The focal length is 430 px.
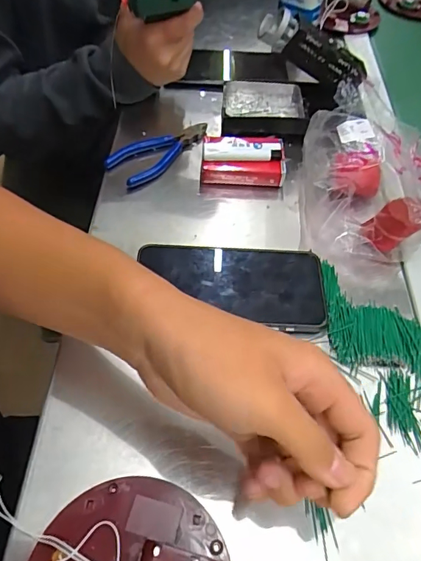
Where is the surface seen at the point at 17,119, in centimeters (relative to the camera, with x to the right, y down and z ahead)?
(-24.8, -20.7, 55.1)

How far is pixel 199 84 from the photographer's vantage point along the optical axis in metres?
0.556

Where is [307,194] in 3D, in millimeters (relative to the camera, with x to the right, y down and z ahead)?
(91, -81, 402)

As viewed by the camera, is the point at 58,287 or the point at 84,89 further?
the point at 84,89

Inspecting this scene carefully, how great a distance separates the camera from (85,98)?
51.8 cm

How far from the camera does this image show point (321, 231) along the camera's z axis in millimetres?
398

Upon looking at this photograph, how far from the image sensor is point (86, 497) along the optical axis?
0.920 feet

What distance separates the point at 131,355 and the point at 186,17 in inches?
14.34

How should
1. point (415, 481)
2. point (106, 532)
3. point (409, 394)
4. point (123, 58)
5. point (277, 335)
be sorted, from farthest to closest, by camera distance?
1. point (123, 58)
2. point (409, 394)
3. point (415, 481)
4. point (106, 532)
5. point (277, 335)

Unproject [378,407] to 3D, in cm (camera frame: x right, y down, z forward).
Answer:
(12.8, 9.7, 33.1)

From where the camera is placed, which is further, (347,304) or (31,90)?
(31,90)

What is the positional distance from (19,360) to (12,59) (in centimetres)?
78.8

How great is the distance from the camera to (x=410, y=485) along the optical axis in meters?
0.300

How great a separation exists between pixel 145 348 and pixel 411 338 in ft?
0.795

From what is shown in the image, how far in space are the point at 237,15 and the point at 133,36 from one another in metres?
0.257

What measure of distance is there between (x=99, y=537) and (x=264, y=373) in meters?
0.146

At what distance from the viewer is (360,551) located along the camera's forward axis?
274mm

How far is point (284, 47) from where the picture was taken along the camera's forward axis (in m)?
0.434

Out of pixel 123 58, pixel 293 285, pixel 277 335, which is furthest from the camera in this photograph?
pixel 123 58

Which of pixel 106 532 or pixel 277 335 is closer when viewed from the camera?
pixel 277 335

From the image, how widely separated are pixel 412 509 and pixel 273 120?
386 mm

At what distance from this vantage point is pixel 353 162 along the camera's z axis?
0.378 meters

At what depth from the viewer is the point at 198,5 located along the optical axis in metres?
0.436
